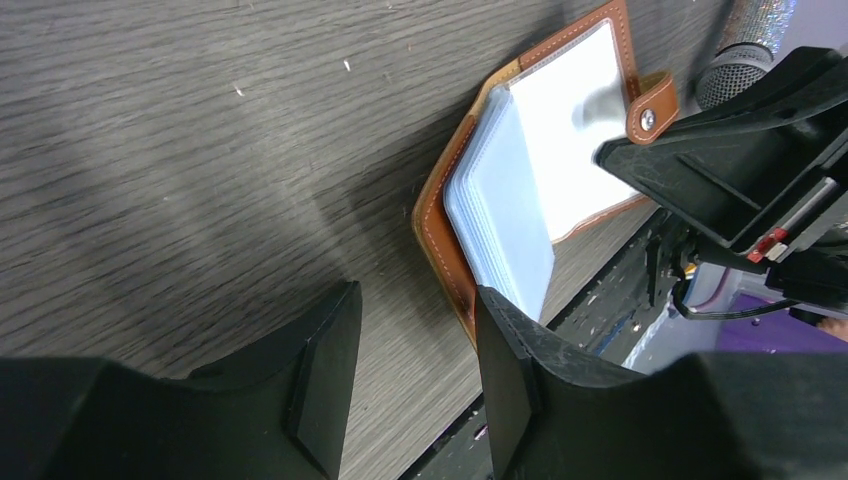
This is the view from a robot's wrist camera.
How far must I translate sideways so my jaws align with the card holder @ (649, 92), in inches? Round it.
Right 4 inches
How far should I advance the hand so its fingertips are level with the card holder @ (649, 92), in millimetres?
93 millimetres
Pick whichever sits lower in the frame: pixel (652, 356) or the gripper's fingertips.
Pixel (652, 356)
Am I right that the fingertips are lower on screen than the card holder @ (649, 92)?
Yes
